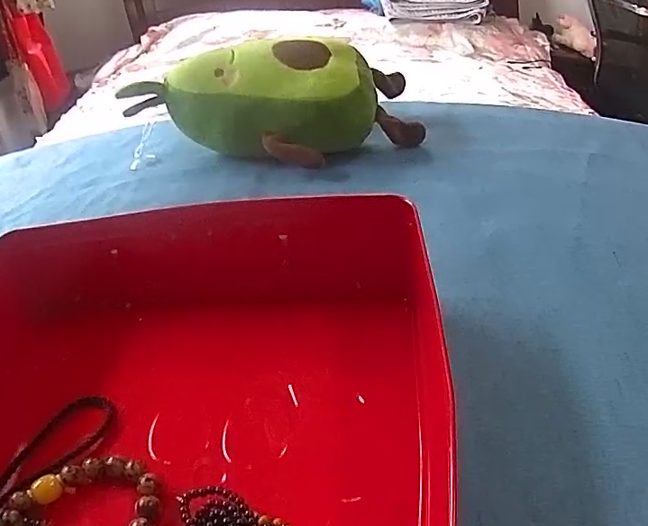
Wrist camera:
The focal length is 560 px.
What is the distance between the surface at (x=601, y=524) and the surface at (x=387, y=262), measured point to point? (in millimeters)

Roughly 175 mm.

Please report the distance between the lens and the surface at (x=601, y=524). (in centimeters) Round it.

Roughly 20 cm.

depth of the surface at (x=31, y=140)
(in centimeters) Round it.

Roughly 212 cm.

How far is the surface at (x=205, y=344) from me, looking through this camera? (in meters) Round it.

Roughly 0.31 m.

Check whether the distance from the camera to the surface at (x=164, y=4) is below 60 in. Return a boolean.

False

